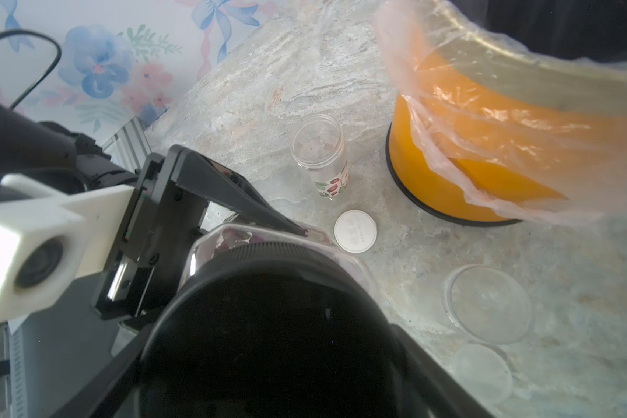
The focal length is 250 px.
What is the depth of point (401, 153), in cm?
33.6
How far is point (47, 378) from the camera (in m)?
0.507
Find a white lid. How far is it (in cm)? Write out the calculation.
Pixel: (355, 231)
Opposite edges: (333, 231), (377, 231)
Apparent size = 377 - 333 = 44 px
True size ≈ 6.7 cm
Distance = focal length * true size / apparent size = 250 * 6.7 / 44 = 38.1 cm
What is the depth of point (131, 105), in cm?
64.0
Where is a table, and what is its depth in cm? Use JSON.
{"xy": [283, 71], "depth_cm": 54.8}
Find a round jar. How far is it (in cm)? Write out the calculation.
Pixel: (319, 148)
Opposite edges: (303, 169), (344, 138)
Apparent size = sqrt((344 - 303)^2 + (169 - 138)^2) = 51 px
True size ≈ 5.7 cm
Distance = focal length * true size / apparent size = 250 * 5.7 / 51 = 27.9 cm
